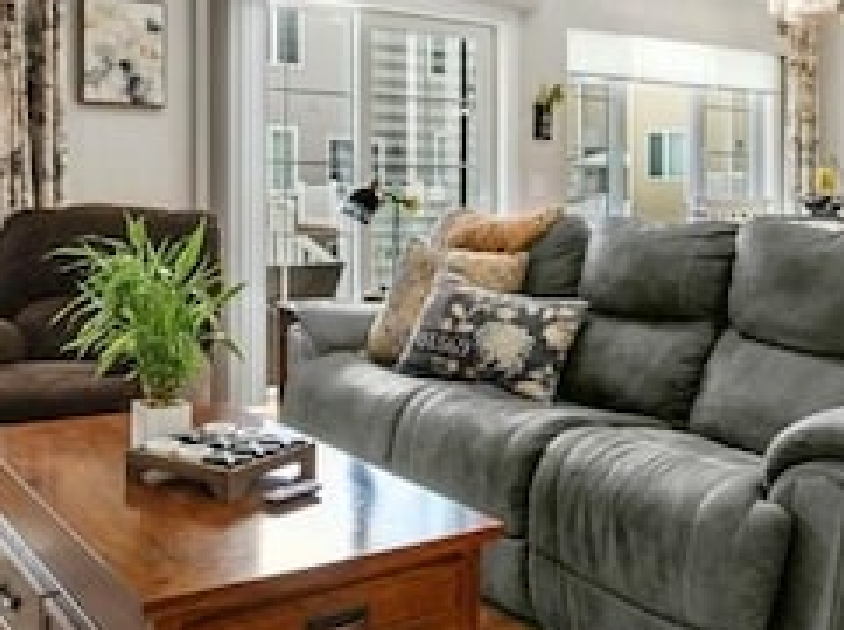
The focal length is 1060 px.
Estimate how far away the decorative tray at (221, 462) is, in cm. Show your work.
Opposite edges: (125, 462), (317, 462)
Actual span: about 38.7 cm
Span in pixels = 317 - 125 = 192 px
Depth = focal length * actual span / span in pixels = 1060 * 38.7 / 192 = 213.7 cm
